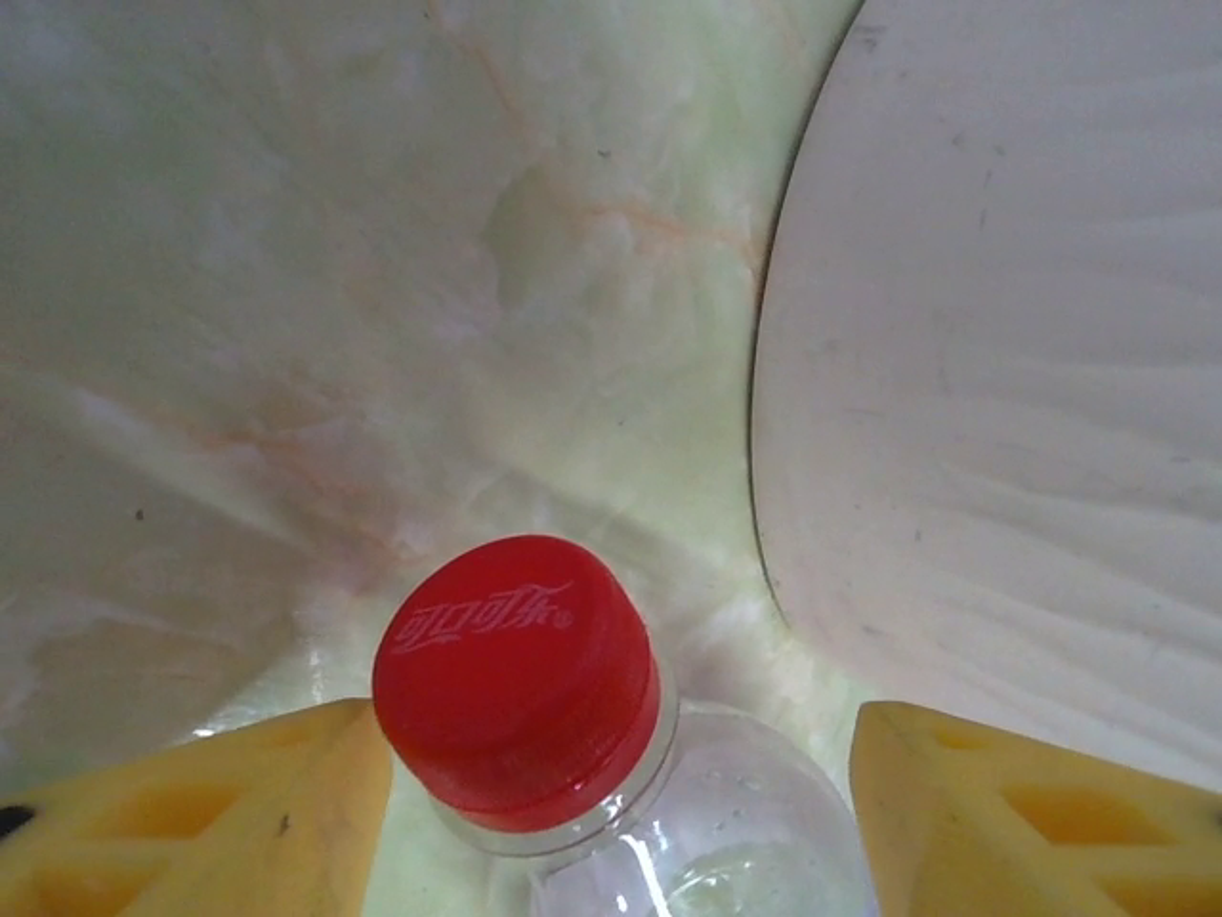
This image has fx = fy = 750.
**What's the actual width across the smooth red cap in cm?**
3 cm

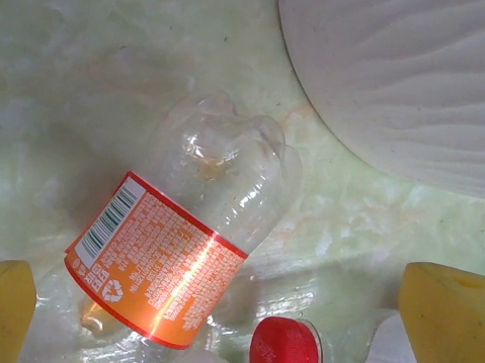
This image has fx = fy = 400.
**What's the actual width across the orange label in cm?**
5 cm

